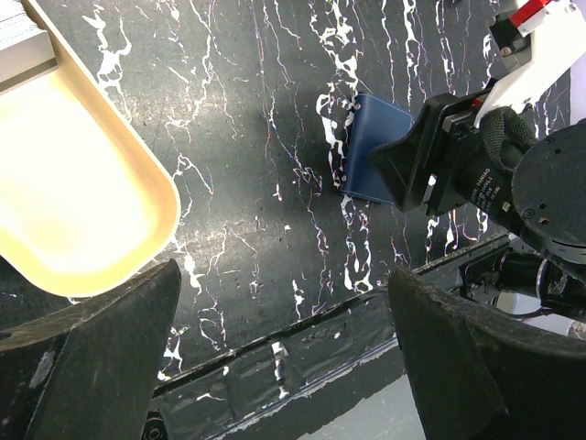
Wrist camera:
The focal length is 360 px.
(1) side-to-side offset of the tan oval tray at (82, 202) from fingertips
Solution: Best guess: 140 mm to the left.
(2) Give me the fingertip distance to the credit cards at (18, 46).
Solution: Close to 177 mm.
(3) How far does the arm still need to advance before the fingertips are even with the tan oval tray at (82, 202)?
Solution: The tan oval tray at (82, 202) is 87 mm ahead.
